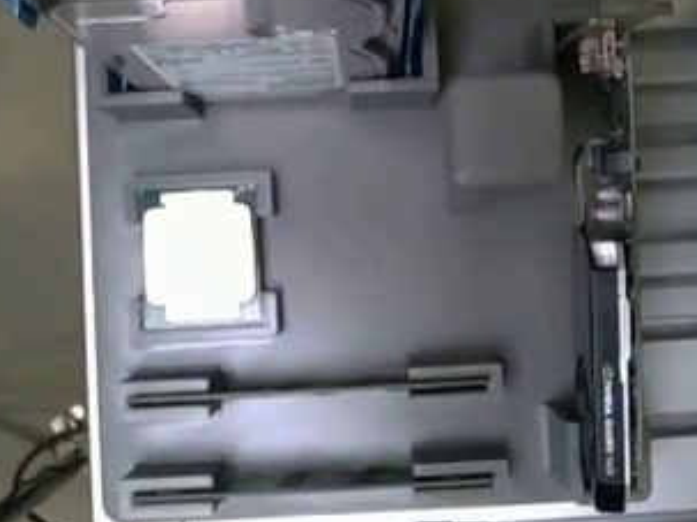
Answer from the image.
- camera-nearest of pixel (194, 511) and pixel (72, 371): Pixel (194, 511).
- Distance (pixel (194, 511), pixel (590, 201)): 18.5 cm.
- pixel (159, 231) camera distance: 35.4 cm.
